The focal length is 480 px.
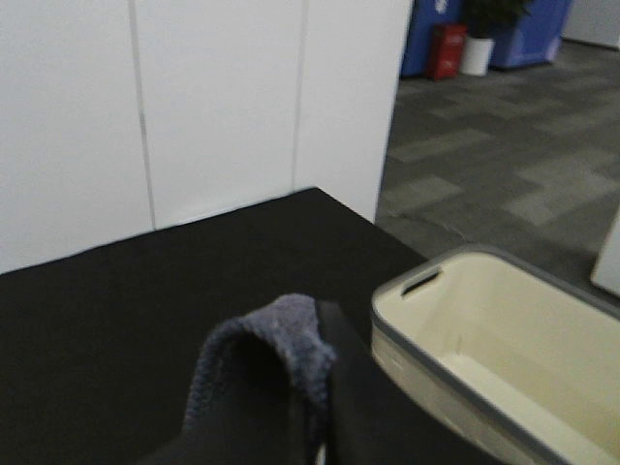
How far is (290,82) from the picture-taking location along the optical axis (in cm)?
121.3

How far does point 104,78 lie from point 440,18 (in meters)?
4.86

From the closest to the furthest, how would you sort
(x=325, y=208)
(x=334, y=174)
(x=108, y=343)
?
(x=108, y=343), (x=325, y=208), (x=334, y=174)

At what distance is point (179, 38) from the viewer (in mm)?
995

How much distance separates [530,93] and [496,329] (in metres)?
4.69

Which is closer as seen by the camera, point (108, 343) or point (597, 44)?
point (108, 343)

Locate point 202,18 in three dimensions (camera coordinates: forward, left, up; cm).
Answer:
(101.0, 22.0, 40.4)

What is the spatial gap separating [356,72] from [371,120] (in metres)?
0.17

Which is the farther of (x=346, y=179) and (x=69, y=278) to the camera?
(x=346, y=179)

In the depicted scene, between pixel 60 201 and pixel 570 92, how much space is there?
5095 mm

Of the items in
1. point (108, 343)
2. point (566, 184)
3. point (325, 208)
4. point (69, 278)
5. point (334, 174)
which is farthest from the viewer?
point (566, 184)

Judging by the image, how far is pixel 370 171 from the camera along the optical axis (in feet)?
5.11

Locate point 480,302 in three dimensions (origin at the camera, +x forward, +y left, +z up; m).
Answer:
(0.722, -0.258, -0.137)

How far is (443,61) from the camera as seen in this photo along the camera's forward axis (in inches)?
202.11

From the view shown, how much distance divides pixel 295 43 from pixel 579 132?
346.2 centimetres

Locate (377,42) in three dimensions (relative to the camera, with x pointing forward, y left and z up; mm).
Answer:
(1345, -194, 474)

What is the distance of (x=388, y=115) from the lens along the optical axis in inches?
59.25

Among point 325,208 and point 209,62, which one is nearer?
point 209,62

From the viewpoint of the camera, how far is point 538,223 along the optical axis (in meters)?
2.55

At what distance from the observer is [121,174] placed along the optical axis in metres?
1.03

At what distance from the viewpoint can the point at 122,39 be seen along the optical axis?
926 millimetres

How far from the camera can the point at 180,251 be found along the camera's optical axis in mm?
1020

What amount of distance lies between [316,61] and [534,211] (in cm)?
191.4
